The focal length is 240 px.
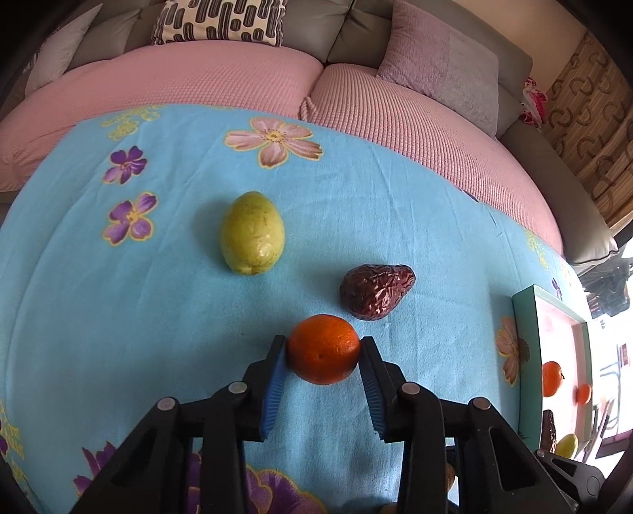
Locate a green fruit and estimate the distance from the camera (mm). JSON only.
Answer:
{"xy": [252, 232], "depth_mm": 122}

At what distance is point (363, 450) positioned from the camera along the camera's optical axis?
0.112 m

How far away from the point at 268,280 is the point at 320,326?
4.7cm

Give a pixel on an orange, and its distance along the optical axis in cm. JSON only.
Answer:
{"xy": [323, 349], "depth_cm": 10.7}

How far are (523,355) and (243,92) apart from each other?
47.3cm

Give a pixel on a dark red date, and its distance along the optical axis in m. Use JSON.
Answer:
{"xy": [376, 291], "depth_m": 0.133}

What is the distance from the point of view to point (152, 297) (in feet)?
0.367

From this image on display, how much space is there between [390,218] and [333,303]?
9.4 centimetres

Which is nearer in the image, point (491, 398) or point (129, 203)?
point (129, 203)

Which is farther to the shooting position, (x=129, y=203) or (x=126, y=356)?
(x=129, y=203)

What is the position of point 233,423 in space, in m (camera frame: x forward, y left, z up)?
(0.060, 0.026, -0.044)

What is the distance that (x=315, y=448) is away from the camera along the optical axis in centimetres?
10.6

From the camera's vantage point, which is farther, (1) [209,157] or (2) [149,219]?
(1) [209,157]

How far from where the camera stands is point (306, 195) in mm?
176

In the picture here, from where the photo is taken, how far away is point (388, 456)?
11.3 centimetres

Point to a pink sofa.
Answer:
(198, 79)

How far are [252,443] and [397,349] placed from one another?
10.4cm

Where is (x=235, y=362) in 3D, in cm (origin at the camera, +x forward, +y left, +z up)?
(11.5, 4.4, -4.4)

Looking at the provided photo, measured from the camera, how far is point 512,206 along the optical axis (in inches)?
13.45

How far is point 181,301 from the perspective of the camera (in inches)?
4.64

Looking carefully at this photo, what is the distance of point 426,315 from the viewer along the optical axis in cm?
16.5
